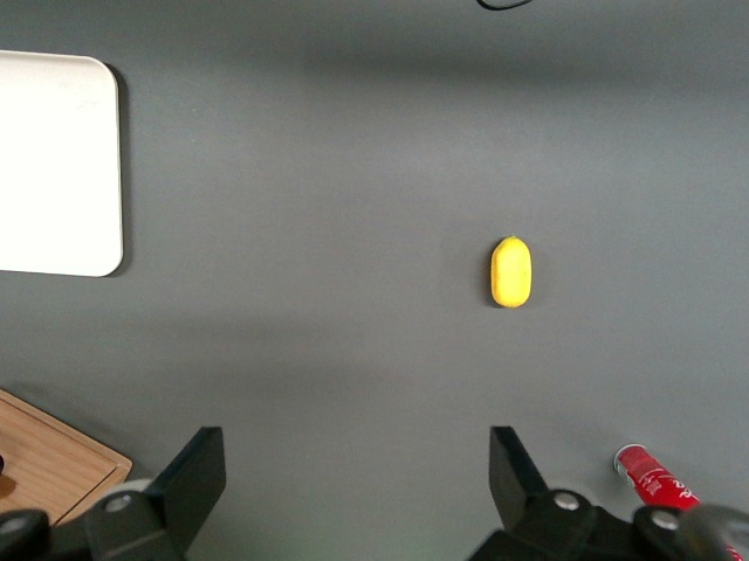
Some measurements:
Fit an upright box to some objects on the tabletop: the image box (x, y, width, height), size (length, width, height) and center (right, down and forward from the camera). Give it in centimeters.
yellow oval object: [490, 236, 41, 71], [8.1, 4.6, 4.8], [16.6, -1.3, 55.8] cm

